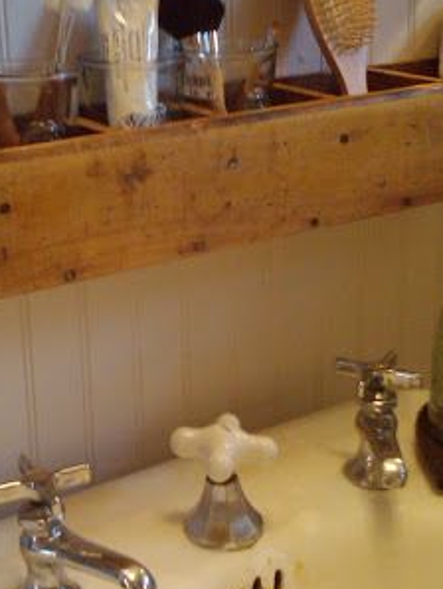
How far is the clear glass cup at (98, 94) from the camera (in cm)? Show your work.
Opposite edges: (78, 88), (179, 88)
True span ≈ 6.7 cm
Apparent span = 179 − 78 = 101 px
Focal length ≈ 1120 px
Depth = focal length × true span / apparent span = 1120 × 6.7 / 101 = 74.3 cm
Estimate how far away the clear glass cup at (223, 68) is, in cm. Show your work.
Opposite edges: (179, 72), (275, 72)
True span ≈ 6.9 cm
Apparent span = 275 − 179 = 96 px
Depth = focal length × true span / apparent span = 1120 × 6.9 / 96 = 80.5 cm
